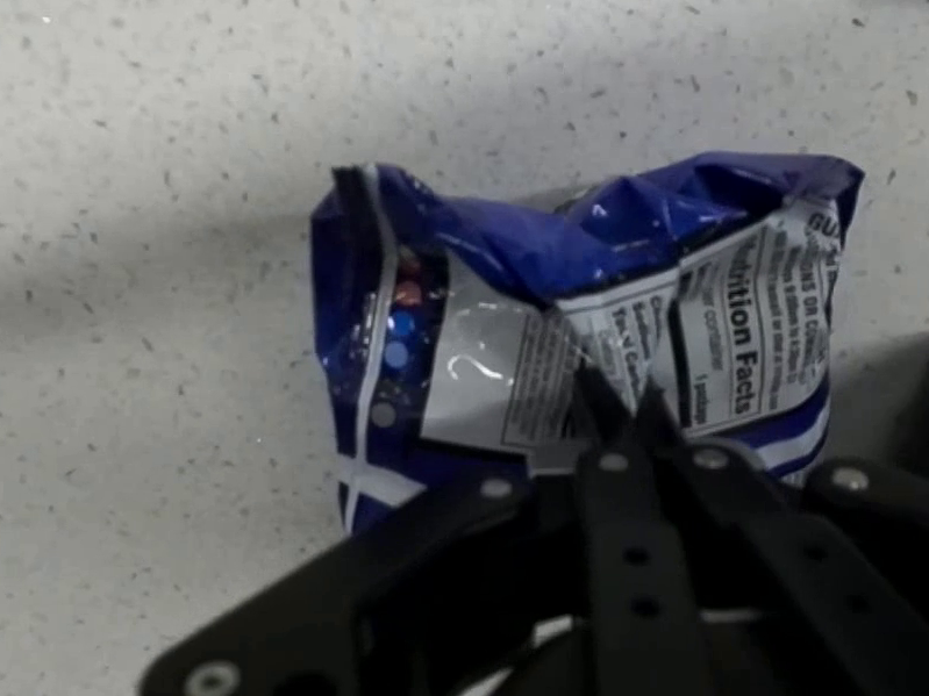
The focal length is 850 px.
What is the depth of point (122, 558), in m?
0.248
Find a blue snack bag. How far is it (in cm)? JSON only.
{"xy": [483, 357], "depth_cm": 15.8}
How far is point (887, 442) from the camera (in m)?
0.237
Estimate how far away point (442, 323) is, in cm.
15.6
